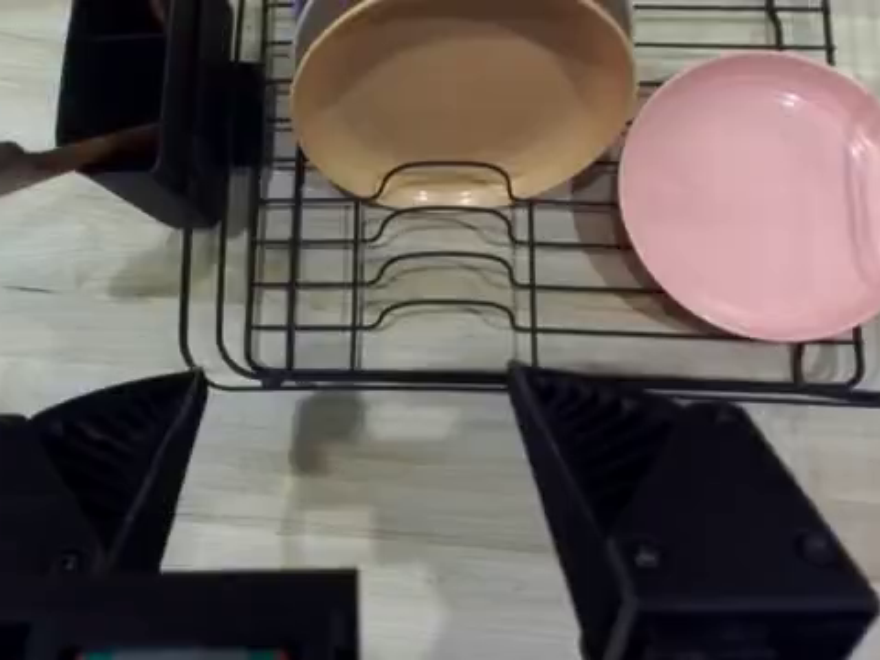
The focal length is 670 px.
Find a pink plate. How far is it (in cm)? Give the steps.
Location: (770, 184)
Endpoints: (766, 52), (766, 340)
Span in pixels = 340 - 52 = 288 px
Physical span ~ 17.6 cm
Distance = focal length * physical span / span in pixels = 670 * 17.6 / 288 = 40.9 cm
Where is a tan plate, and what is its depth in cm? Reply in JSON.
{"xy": [459, 83], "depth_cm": 35.6}
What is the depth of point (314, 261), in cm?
43.4
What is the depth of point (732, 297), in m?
0.399
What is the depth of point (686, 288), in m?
0.391
